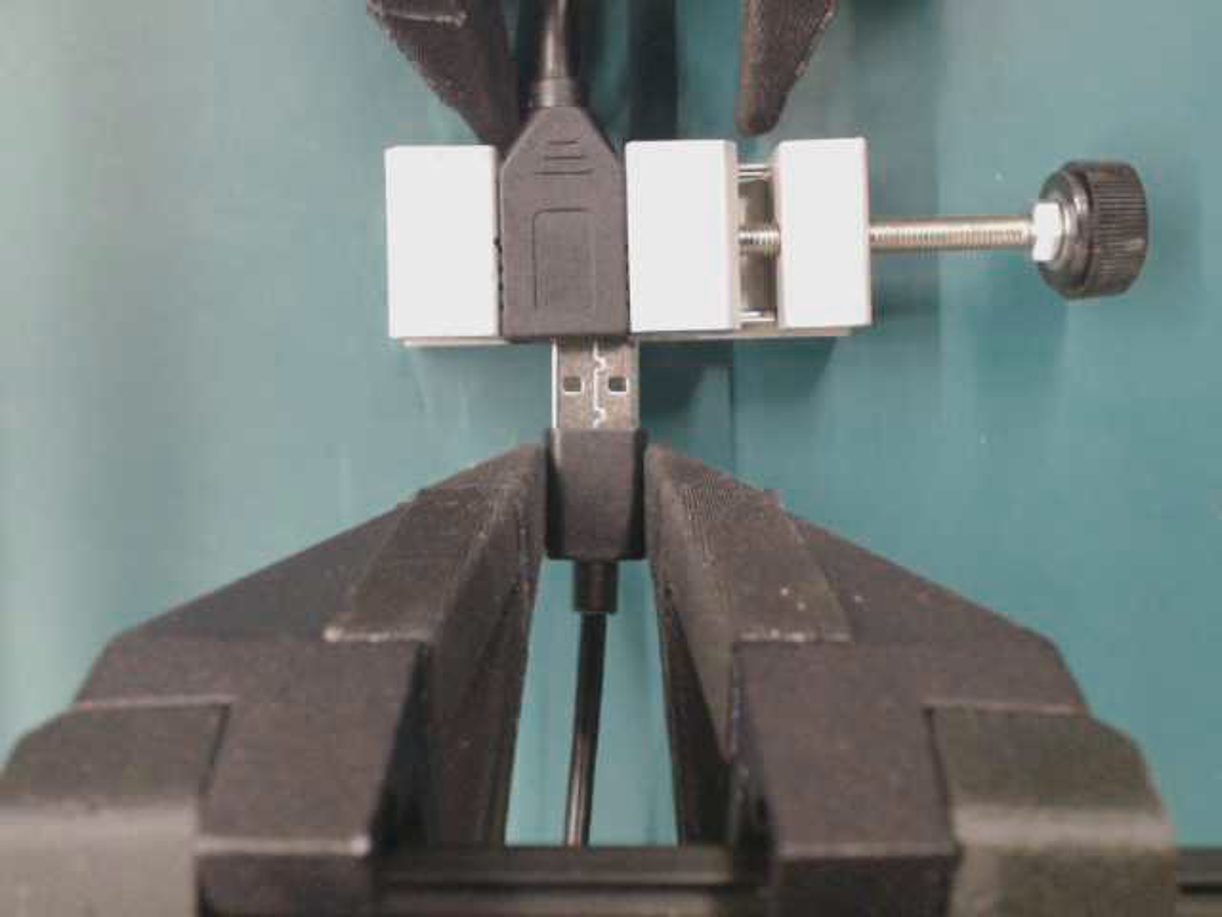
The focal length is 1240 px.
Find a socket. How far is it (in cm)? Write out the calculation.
Location: (564, 237)
Opposite edges: (501, 170), (619, 170)
Size in pixels = 619 - 501 = 118 px
True size: about 1.3 cm
Distance from the camera = focal length * true size / size in pixels = 1240 * 1.3 / 118 = 13.7 cm
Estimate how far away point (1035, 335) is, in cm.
16.9
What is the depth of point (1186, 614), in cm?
17.0
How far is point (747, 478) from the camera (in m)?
0.168
